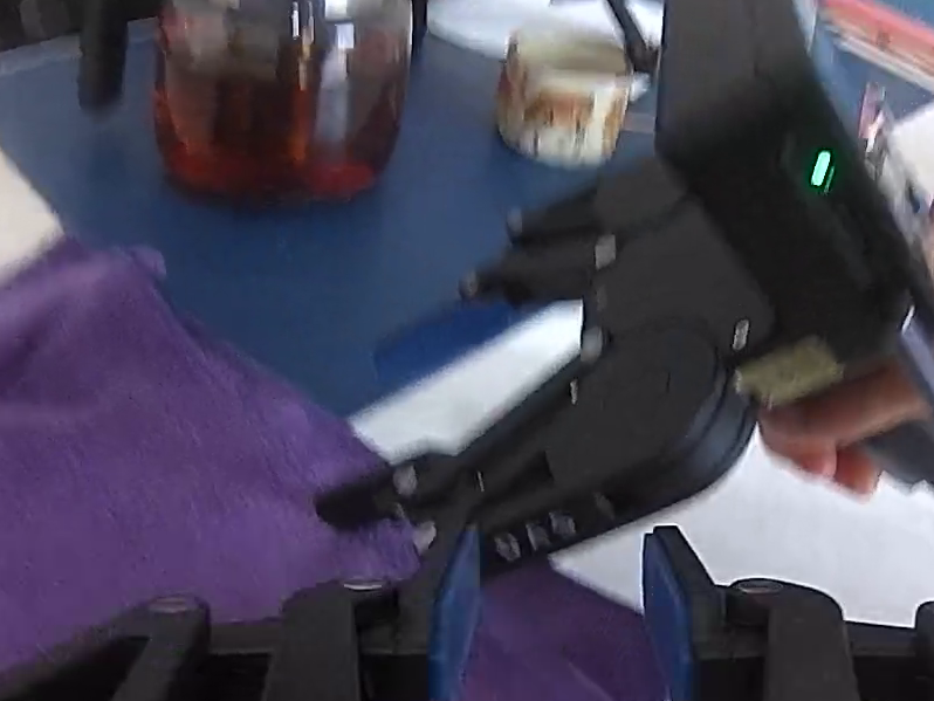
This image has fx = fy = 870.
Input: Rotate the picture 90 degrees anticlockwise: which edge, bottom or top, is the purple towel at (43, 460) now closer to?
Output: bottom
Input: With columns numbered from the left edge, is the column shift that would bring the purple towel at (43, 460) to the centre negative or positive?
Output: positive
